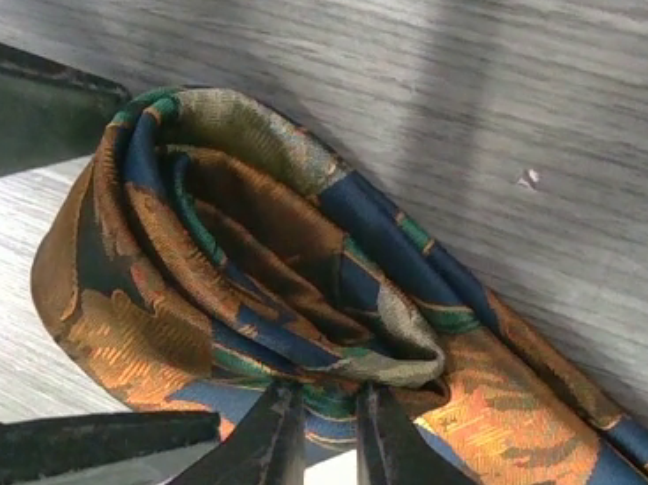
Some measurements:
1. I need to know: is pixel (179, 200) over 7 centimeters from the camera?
yes
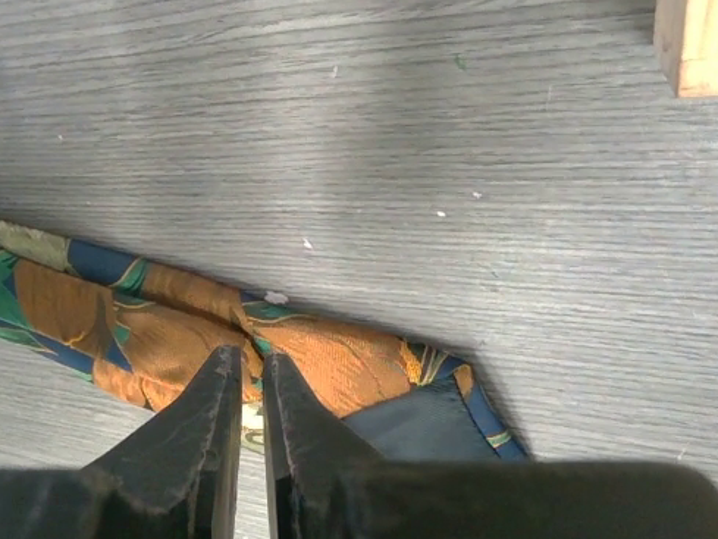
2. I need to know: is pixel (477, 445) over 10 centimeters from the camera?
yes
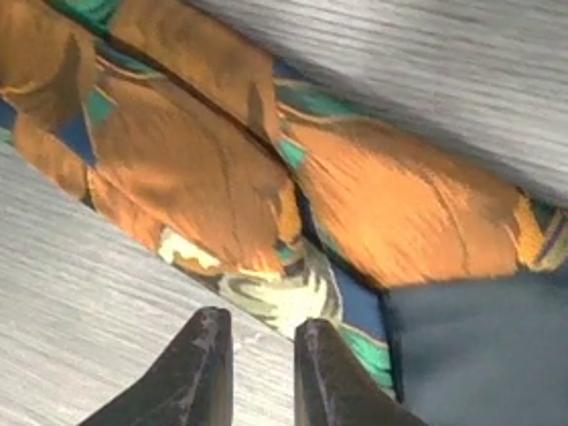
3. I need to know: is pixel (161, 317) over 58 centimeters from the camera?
no
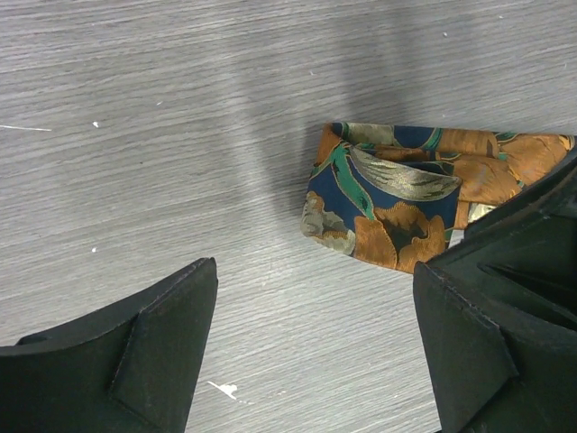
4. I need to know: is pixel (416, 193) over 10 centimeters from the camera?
yes
